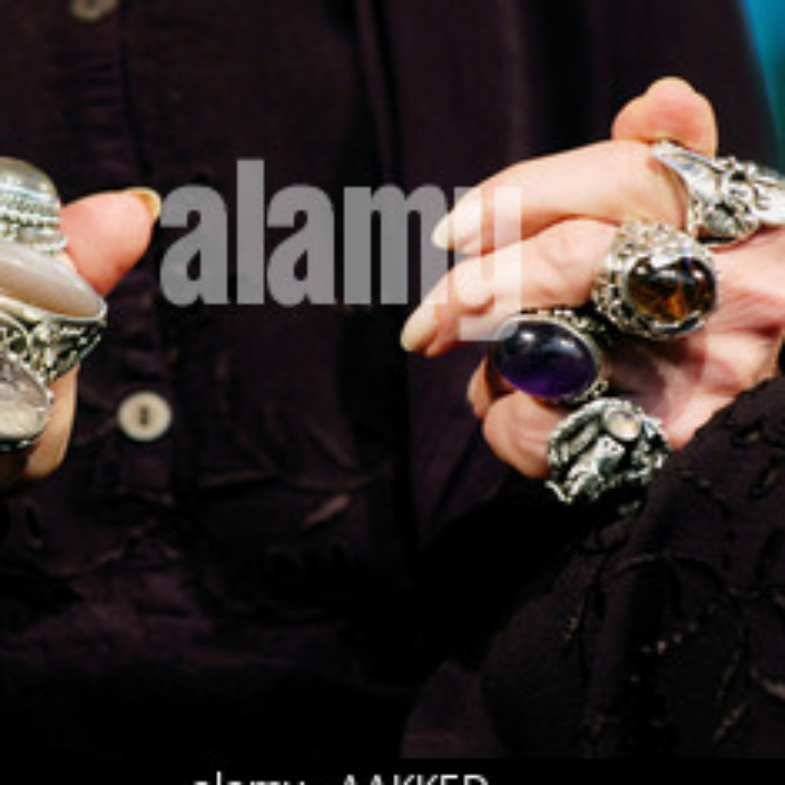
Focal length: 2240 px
Q: Estimate the amber stone ring at <656, 282>'s real width, not how big it looks in the image. Give it in millimeters. Tell me briefly.
A: Around 27 mm, I'd say.
Q: Planning a pinch grasp on the purple amethyst ring at <552, 355>: how wide is it? Give it in millimeters. Tell me briefly.
A: Looks like 27 mm.
Q: dist the gemstone at <18, 272> to the large silver ring at <1, 298>? Give it in millimeters. Tell me briefly.
A: ~7 mm
